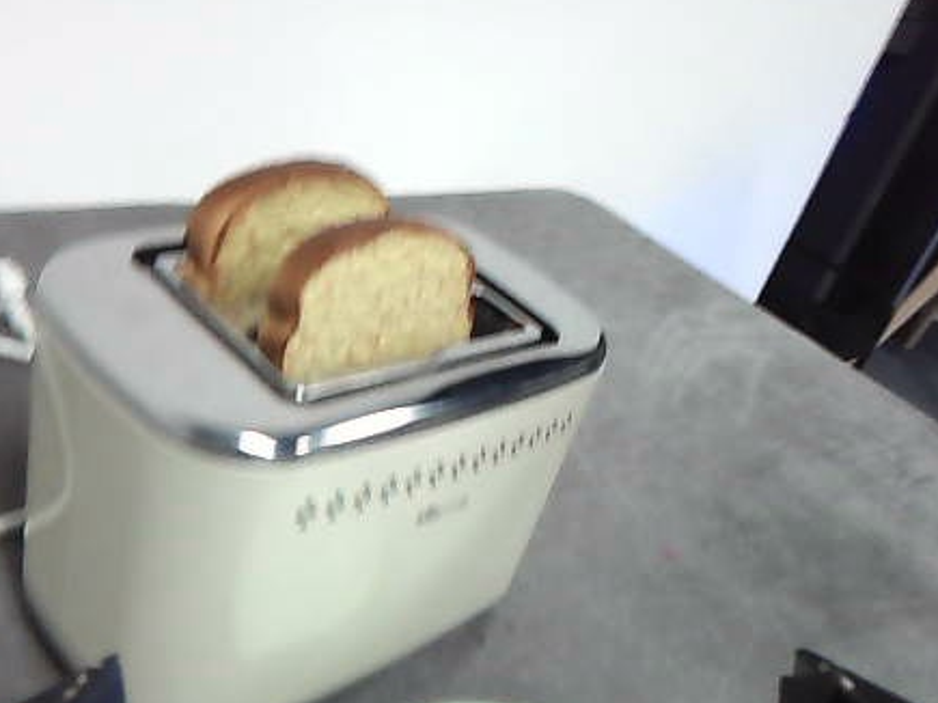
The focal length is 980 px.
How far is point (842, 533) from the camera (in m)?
0.754
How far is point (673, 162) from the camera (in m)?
1.376
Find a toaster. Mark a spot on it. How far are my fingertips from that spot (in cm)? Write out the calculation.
Where the fingertips would meet: at (457, 685), depth ≈ 13.3 cm
Toaster: at (249, 531), depth ≈ 35.6 cm
Ahead = object depth - fingertip depth = 35.6 - 13.3 = 22.3 cm
Right of the fingertips ≈ -7.6 cm
Down from the fingertips ≈ -1.1 cm
Straight-line distance = √(ahead² + right² + down²) = √(22.3² + (-7.6)² + (-1.1)²) = 23.6 cm
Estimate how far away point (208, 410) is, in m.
0.341
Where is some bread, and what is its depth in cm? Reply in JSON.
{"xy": [371, 294], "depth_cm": 39.3}
